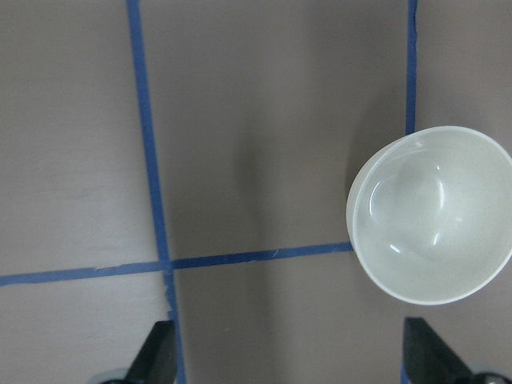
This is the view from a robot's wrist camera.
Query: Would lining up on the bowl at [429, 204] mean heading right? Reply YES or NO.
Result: YES
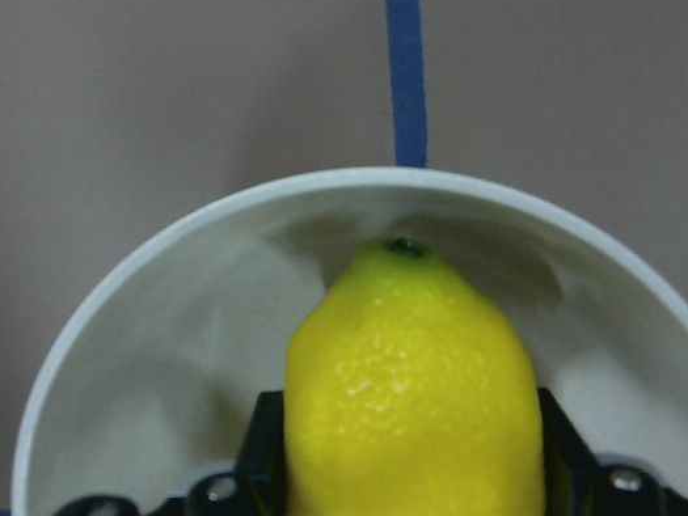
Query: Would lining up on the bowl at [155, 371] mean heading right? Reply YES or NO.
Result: NO
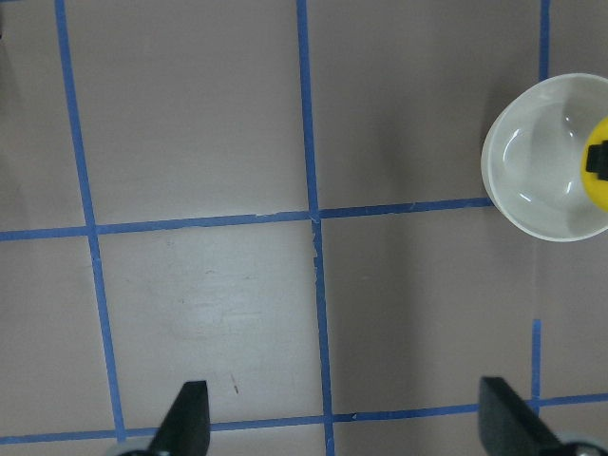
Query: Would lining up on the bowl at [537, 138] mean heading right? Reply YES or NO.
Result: YES
